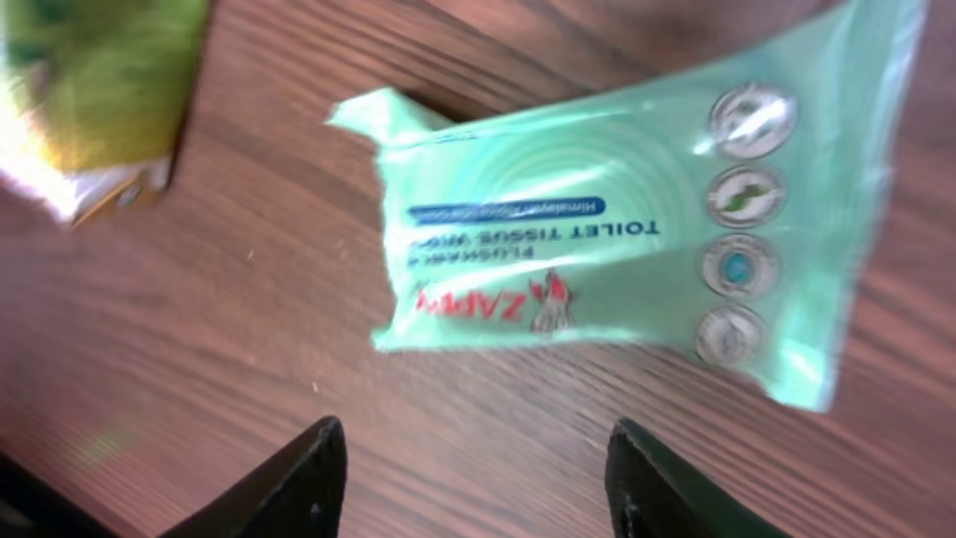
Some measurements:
For this frame, decide whether the end effector is aligned with the teal wipes packet to within 2.6 cm.
=> No
How far ahead of your fingertips is the teal wipes packet, counting only the way the gripper faces? Give it in centimeters. No need to be exact.
=> 5
